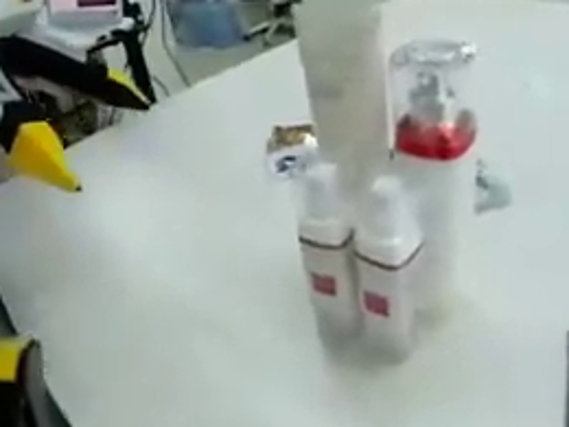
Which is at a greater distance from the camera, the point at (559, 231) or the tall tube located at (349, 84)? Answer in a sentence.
For the point at (559, 231) versus the tall tube located at (349, 84), the deeper object is the point at (559, 231).

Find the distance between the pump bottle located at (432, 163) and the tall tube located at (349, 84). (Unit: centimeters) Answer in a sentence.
The distance from the pump bottle located at (432, 163) to the tall tube located at (349, 84) is 6.2 centimetres.

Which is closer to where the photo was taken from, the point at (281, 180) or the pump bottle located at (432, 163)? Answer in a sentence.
Looking at the point at (281, 180) and the pump bottle located at (432, 163), the camera sits closer to the pump bottle located at (432, 163).

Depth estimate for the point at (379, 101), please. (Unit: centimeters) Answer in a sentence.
The distance between the lens and the point at (379, 101) is 23.2 centimetres.

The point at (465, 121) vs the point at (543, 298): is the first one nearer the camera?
Yes.

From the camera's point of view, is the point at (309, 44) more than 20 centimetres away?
Yes.

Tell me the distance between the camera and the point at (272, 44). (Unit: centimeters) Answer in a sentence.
Seen from the camera, the point at (272, 44) lies at a depth of 330.5 centimetres.

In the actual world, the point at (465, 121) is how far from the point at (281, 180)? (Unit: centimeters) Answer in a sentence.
The point at (465, 121) and the point at (281, 180) sit about 25.3 centimetres from each other.

